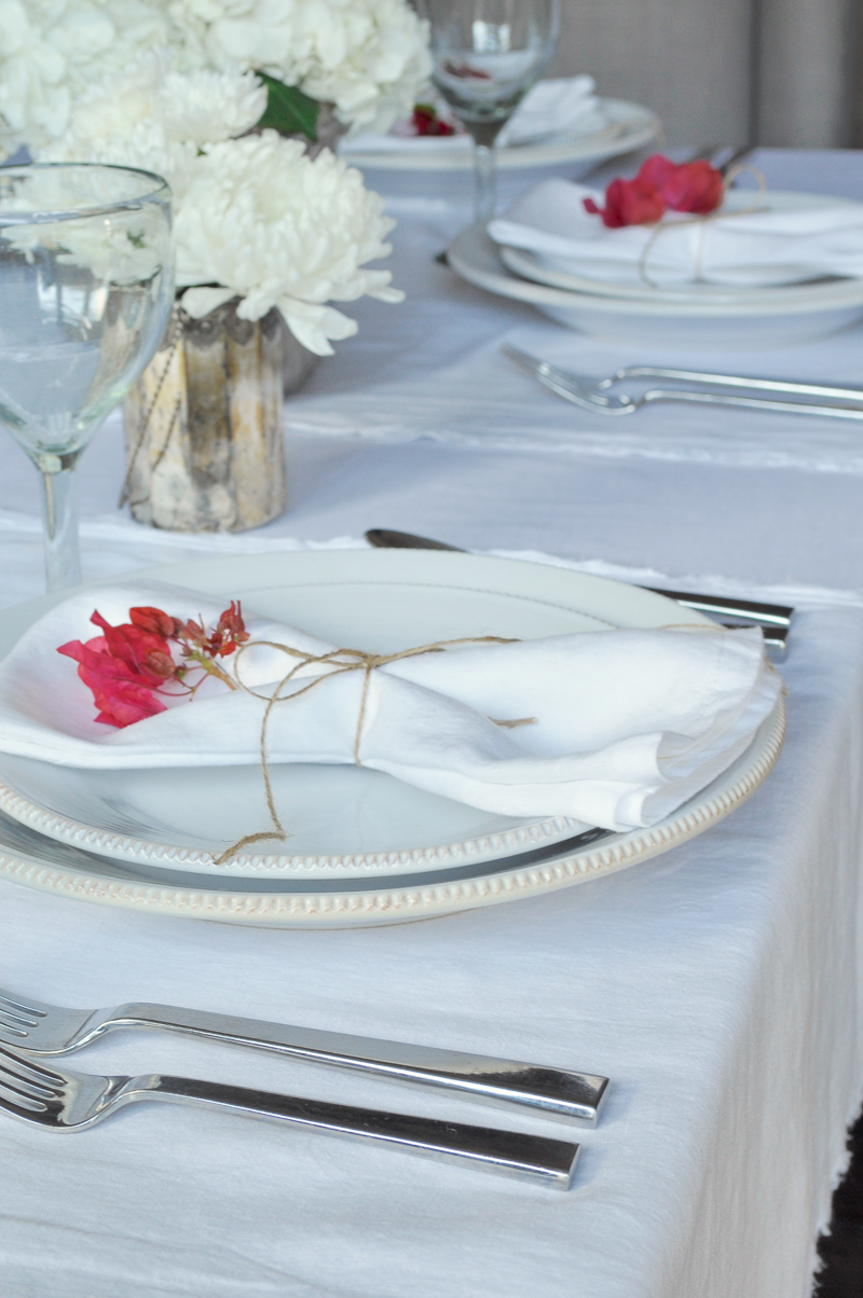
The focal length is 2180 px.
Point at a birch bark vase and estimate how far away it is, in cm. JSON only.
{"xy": [209, 424], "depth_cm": 101.1}
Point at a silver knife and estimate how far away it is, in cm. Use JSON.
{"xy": [709, 605], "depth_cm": 89.6}
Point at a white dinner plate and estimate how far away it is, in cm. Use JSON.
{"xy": [529, 153], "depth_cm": 164.6}
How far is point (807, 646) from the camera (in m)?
0.886
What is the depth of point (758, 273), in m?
1.260
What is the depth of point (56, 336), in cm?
83.6
